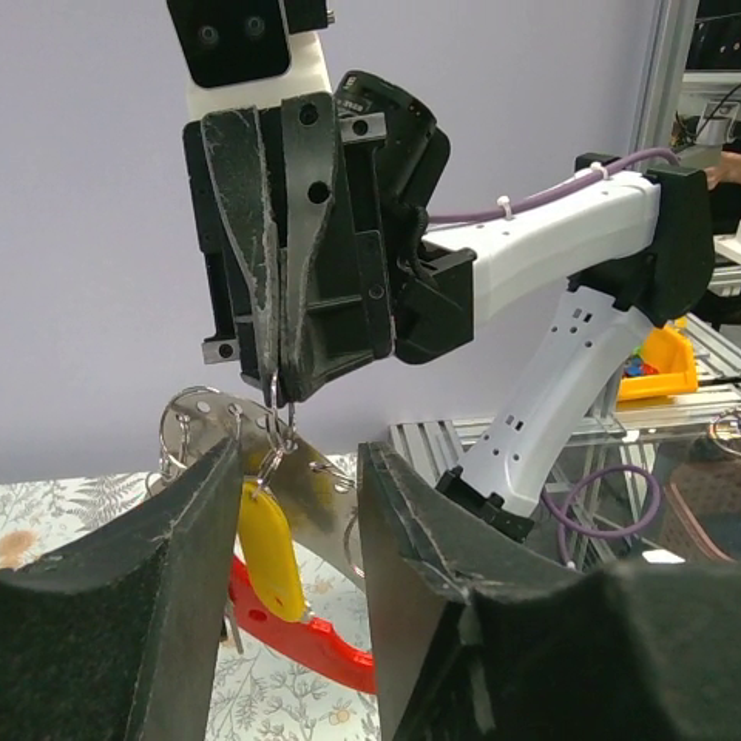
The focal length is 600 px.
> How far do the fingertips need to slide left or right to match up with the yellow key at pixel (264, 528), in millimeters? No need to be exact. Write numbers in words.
eight millimetres to the left
